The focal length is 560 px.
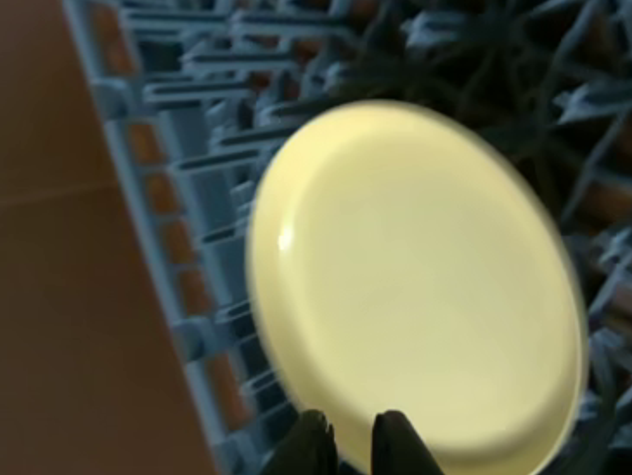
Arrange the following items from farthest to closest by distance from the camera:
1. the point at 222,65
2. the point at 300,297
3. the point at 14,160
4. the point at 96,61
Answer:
the point at 14,160 > the point at 96,61 > the point at 222,65 > the point at 300,297

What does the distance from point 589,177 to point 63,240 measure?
443 mm

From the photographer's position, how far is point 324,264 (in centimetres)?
30.7

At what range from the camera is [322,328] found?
319 mm

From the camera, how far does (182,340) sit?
42.1 centimetres

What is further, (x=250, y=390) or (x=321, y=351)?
(x=250, y=390)

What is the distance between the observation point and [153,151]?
433 millimetres

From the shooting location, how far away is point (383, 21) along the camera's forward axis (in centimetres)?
33.9

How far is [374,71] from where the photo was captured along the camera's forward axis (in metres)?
0.35

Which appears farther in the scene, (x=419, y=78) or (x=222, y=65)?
(x=222, y=65)

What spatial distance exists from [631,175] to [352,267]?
0.14 m

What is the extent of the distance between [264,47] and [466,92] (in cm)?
16.1

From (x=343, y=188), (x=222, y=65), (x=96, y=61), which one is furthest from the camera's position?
(x=96, y=61)

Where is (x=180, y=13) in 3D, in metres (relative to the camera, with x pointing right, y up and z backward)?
(-0.100, 0.166, -0.423)

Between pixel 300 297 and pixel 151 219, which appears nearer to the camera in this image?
pixel 300 297

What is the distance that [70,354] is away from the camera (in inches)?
20.01

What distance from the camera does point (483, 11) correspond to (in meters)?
0.29

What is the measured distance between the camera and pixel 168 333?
1.876 feet

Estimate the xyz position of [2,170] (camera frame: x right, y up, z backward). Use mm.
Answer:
(-271, 58, -498)

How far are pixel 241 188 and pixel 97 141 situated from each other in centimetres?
18.7

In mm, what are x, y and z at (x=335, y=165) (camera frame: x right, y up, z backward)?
(10, 36, -282)

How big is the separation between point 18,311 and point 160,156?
0.19 metres

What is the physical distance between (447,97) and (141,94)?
0.777ft
